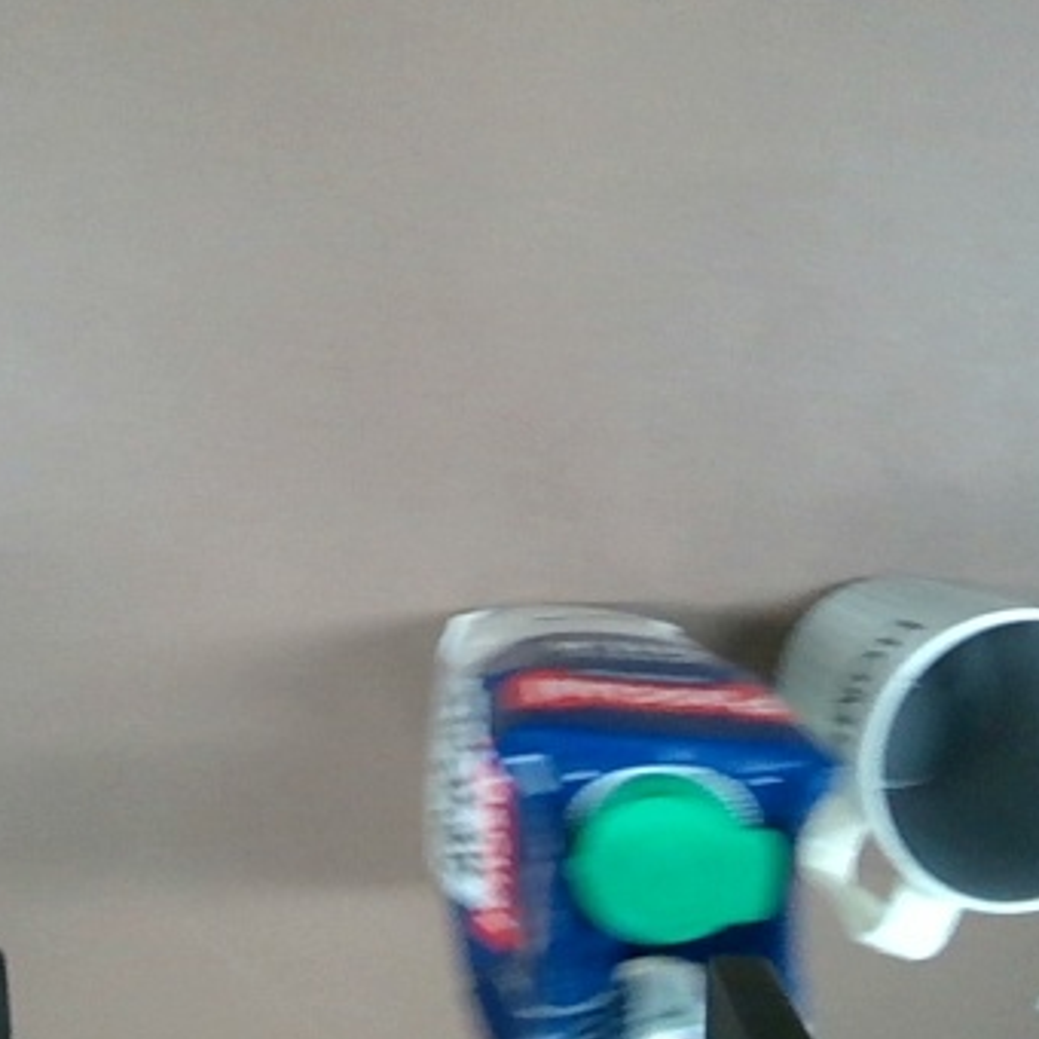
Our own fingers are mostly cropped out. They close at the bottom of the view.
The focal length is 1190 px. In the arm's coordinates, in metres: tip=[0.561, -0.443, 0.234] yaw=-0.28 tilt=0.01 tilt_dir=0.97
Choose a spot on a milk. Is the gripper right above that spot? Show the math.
Milk: at (621, 887)
Spot straight below the gripper: (401, 701)
Offset right in the image ≈ 0.045 m
Offset up in the image ≈ 0.000 m
Image right, in the arm's axes = (cos(yaw), sin(yaw)) = (cos(-0.28), sin(-0.28)) = (0.961, -0.276)
Image up, in the arm's axes = (-sin(yaw), cos(yaw)) = (0.276, 0.961)
Move = offset right * image right + offset up * image up = 0.045 * (0.961, -0.276) + 0.000 * (0.276, 0.961) = (0.043, -0.012) m
New position = tip + move = (0.561, -0.443) + (0.043, -0.012) = (0.604, -0.455) m
Length of the move = sqrt(0.043^2 + (-0.012)^2) = 0.045 m
Lined up (within 0.02 m)? 0.045 >= 0.02, so no
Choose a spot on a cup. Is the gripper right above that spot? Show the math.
Cup: at (1006, 765)
Spot straight below the gripper: (401, 701)
Offset right in the image ≈ 0.195 m
Offset up in the image ≈ -0.019 m
Image right, in the arm's axes = (cos(yaw), sin(yaw)) = (cos(-0.28), sin(-0.28)) = (0.961, -0.276)
Image up, in the arm's axes = (-sin(yaw), cos(yaw)) = (0.276, 0.961)
Move = offset right * image right + offset up * image up = 0.195 * (0.961, -0.276) + (-0.019) * (0.276, 0.961) = (0.182, -0.072) m
New position = tip + move = (0.561, -0.443) + (0.182, -0.072) = (0.743, -0.515) m
Length of the move = sqrt(0.182^2 + (-0.072)^2) = 0.196 m
Lined up (within 0.02 m)? 0.196 >= 0.02, so no
